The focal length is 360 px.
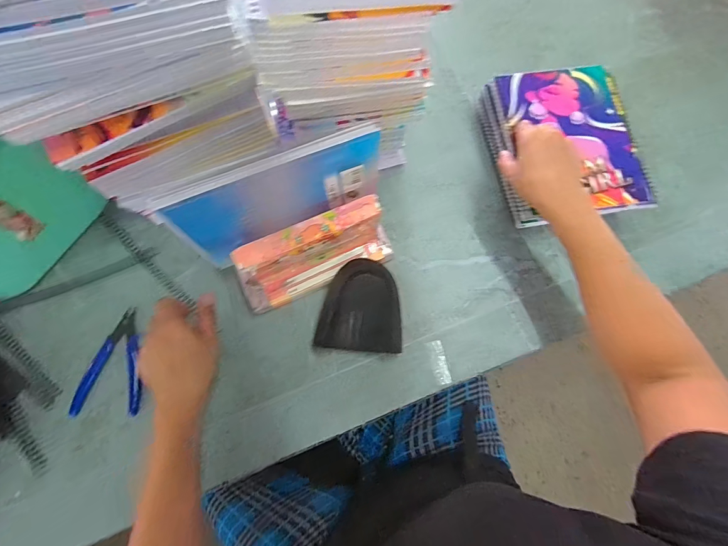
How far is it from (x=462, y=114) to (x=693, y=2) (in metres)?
0.469

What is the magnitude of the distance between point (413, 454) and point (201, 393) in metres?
0.320

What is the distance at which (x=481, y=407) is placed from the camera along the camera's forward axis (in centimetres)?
56.3

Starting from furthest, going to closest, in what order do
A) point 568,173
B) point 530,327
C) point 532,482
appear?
point 532,482
point 530,327
point 568,173

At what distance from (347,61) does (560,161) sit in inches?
9.05

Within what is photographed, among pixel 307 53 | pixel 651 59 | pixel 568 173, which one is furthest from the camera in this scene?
pixel 651 59

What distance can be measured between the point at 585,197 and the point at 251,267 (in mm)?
337

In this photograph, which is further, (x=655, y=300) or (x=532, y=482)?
(x=532, y=482)

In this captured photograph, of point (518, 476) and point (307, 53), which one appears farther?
point (518, 476)

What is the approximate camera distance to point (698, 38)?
22.97 inches

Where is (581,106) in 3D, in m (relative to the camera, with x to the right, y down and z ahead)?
(0.278, -0.213, 0.465)

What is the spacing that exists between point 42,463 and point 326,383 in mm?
336

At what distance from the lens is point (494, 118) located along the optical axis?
1.566 feet

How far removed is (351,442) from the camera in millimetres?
602

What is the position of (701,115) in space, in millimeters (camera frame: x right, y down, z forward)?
(498, -233, 537)

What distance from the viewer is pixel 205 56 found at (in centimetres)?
30.6

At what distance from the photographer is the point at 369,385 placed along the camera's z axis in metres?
0.431

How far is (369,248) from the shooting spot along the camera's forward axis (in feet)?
1.489

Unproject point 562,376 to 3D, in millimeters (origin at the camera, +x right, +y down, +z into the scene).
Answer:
(701, 368, 1287)

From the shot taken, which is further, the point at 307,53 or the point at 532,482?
the point at 532,482

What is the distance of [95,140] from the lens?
0.329 meters

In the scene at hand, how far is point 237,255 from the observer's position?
1.155 feet
